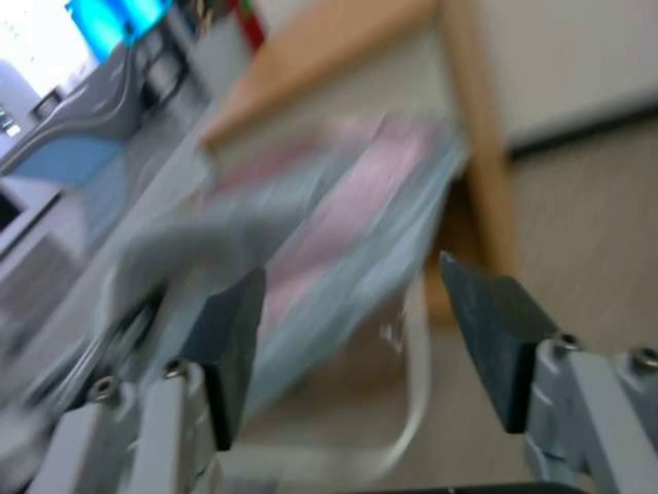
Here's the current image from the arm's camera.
(1) Tell me how far into the scene point (531, 24) sits, measured from the camera.
(a) 36.3 cm (b) 60.2 cm (c) 166.1 cm (d) 100.0 cm
Solution: b
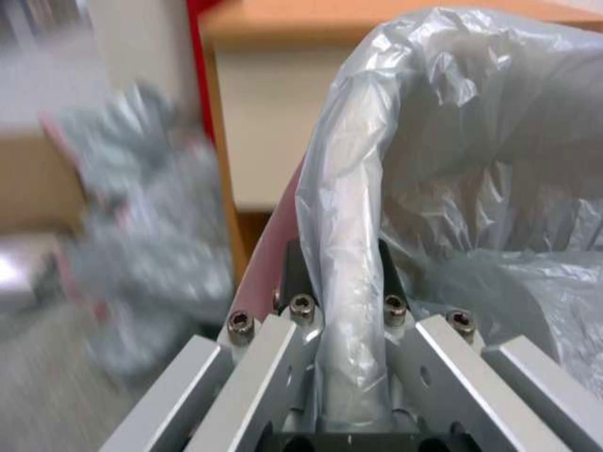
(2) Tell me how far into the scene point (402, 301) sits, measured from the camera.
(a) 5.1 cm (b) 9.9 cm (c) 2.6 cm (d) 1.3 cm
Solution: b
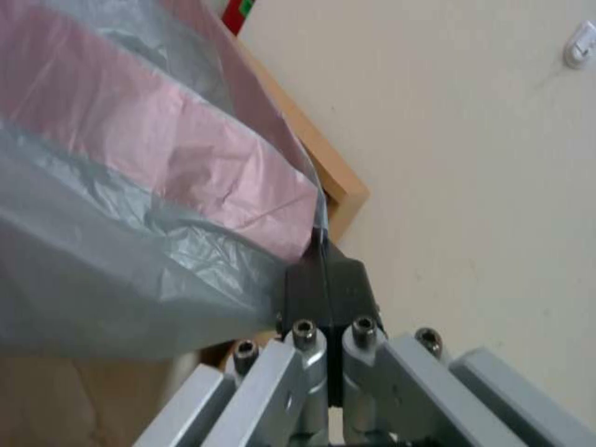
(3) Tell me how far into the scene point (450, 237) sits, measured from the camera.
(a) 110.5 cm (b) 59.0 cm
Solution: b
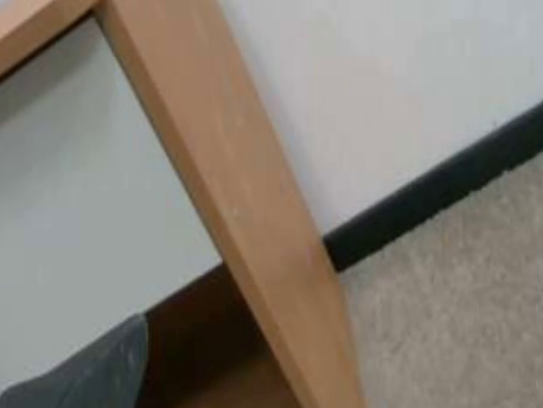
(4) Tell me how far into the scene point (491, 407) sits, measured from the camera.
(a) 36.0 cm (b) 23.3 cm (c) 55.5 cm
Solution: c
